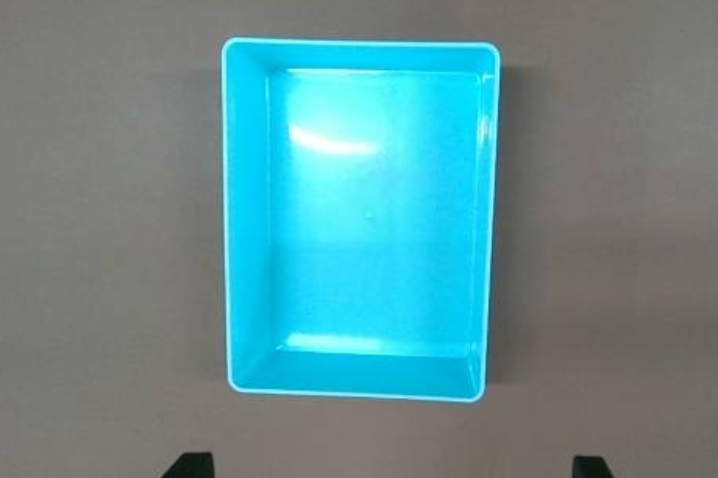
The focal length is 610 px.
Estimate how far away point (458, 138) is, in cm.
62.6
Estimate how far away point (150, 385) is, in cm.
67.8
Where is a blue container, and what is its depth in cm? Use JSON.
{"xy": [361, 141], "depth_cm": 62.9}
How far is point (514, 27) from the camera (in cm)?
60.8
